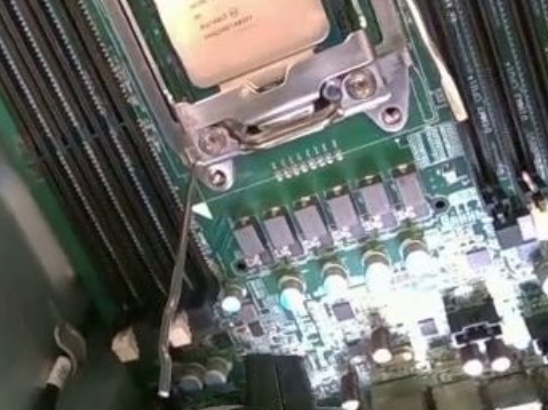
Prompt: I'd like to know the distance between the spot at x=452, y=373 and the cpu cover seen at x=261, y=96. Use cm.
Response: 11.5

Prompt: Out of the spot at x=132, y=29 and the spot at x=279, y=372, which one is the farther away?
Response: spot at x=132, y=29

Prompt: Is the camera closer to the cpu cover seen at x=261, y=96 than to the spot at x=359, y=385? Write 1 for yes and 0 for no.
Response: 1

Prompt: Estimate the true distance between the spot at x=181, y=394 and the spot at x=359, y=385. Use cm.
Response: 6.5

